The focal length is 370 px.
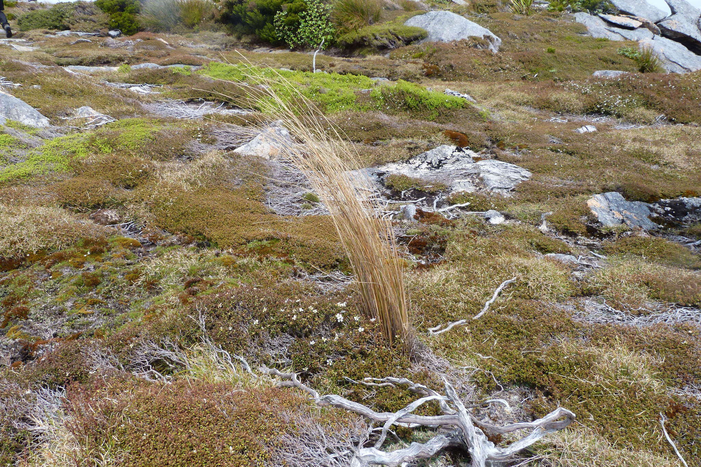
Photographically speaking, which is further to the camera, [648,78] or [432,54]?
[432,54]

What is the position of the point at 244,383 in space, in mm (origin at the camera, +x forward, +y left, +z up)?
(3340, 950, -1342)

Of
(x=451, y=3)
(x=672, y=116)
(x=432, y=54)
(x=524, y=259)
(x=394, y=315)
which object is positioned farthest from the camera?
(x=451, y=3)

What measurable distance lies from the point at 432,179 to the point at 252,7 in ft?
80.6

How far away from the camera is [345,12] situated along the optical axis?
82.7ft

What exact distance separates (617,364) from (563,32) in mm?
29205

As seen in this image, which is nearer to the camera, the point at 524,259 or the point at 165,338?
the point at 165,338

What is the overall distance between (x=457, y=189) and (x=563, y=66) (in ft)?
56.7

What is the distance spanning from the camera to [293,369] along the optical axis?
3.65 metres

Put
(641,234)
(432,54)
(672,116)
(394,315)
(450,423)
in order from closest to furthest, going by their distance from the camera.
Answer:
(450,423)
(394,315)
(641,234)
(672,116)
(432,54)

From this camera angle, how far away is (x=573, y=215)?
753 centimetres

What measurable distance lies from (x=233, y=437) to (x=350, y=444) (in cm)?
80

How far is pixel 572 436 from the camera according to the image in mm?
2920

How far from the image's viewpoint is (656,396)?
3352mm

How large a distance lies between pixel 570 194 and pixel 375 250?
7.32m

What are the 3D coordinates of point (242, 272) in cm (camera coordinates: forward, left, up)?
(527, 153, -56)

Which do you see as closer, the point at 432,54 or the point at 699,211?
the point at 699,211

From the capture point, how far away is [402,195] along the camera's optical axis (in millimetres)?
8641

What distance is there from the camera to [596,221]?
24.4ft

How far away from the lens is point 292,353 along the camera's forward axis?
3.76 meters

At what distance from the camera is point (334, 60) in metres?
21.6

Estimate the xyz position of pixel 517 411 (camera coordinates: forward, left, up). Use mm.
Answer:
(3398, -1520, -1628)

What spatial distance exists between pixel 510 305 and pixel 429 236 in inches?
86.3
